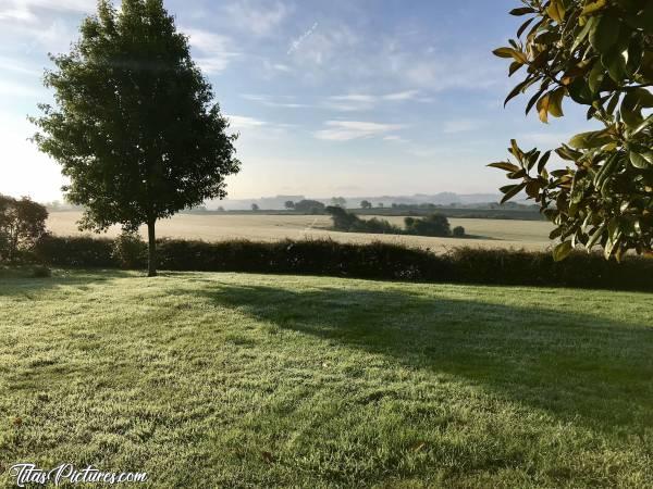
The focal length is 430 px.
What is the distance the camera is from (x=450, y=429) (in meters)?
3.71

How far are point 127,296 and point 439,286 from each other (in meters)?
8.67

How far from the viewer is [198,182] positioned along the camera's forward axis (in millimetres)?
14617

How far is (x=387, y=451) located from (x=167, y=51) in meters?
14.4

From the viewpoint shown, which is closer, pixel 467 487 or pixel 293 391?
pixel 467 487

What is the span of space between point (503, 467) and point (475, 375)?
1.92 metres

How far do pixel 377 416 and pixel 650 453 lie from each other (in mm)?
2199

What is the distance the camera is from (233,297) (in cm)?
969

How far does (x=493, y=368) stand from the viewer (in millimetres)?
5305

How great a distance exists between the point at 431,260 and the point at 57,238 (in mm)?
17678

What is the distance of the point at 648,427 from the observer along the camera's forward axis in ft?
12.5

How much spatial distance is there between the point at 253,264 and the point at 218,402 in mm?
14660

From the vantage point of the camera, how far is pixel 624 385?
15.9 feet

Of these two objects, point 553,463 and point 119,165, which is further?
point 119,165

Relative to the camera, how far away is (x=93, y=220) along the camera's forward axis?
14.8 meters

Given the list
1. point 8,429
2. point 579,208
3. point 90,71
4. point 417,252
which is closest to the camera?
point 579,208

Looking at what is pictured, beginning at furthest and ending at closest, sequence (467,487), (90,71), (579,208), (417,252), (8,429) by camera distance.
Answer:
(417,252), (90,71), (8,429), (467,487), (579,208)

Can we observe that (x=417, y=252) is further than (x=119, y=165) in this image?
Yes

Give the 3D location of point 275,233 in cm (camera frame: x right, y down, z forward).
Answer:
(-305, -69, 2562)

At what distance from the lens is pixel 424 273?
1705 cm

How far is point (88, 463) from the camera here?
329cm

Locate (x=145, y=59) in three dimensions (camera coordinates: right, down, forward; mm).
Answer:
(-5780, -5919, 13570)

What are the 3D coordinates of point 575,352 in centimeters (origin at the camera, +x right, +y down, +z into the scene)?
(356, 155, 609)
